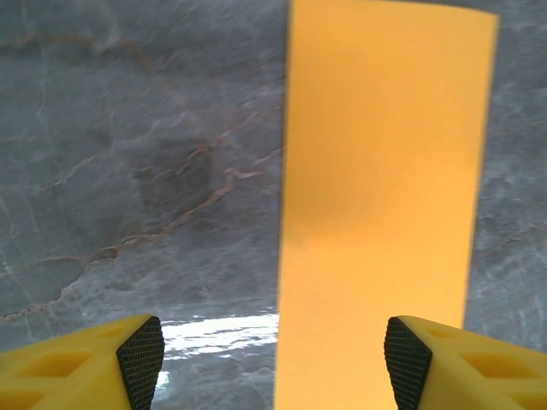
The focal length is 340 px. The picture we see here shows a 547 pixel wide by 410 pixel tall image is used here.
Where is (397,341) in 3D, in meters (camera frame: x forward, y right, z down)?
(0.086, 0.033, 0.035)

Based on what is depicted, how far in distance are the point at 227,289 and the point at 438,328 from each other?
0.088m

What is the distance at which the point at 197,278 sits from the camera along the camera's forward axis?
14.1 cm

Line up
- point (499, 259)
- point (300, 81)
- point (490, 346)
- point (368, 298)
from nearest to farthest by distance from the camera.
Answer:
point (490, 346) < point (300, 81) < point (368, 298) < point (499, 259)

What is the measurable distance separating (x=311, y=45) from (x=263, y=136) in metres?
0.044

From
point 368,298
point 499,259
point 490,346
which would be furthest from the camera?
point 499,259

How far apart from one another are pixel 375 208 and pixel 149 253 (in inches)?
4.07

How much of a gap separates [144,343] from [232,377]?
82mm

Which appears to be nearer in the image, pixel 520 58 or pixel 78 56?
pixel 78 56

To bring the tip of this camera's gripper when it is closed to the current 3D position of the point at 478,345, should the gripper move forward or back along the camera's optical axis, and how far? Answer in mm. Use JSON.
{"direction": "back", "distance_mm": 22}

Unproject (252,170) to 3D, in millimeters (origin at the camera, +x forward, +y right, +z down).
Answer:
(142, -7, -15)

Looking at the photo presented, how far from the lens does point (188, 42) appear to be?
130 millimetres

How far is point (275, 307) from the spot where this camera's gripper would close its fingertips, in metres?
0.060

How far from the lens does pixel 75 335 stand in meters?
0.077

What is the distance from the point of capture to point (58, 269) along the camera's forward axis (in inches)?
4.98

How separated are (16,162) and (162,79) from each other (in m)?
0.060

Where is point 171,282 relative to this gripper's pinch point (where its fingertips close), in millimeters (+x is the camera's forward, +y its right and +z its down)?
(45, -42, -3)

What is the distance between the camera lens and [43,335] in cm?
12.8

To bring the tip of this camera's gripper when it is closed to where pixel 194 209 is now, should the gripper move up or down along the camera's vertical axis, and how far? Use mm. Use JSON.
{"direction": "up", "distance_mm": 33}

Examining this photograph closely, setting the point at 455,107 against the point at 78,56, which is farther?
the point at 455,107

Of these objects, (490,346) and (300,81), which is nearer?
(490,346)

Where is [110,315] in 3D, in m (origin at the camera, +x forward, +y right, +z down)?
(0.134, -0.063, 0.044)

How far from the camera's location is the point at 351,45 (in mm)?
148

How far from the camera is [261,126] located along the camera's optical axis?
5.57 inches

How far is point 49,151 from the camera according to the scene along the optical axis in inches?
4.78

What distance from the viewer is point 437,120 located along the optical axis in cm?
16.4

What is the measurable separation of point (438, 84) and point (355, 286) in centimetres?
10.6
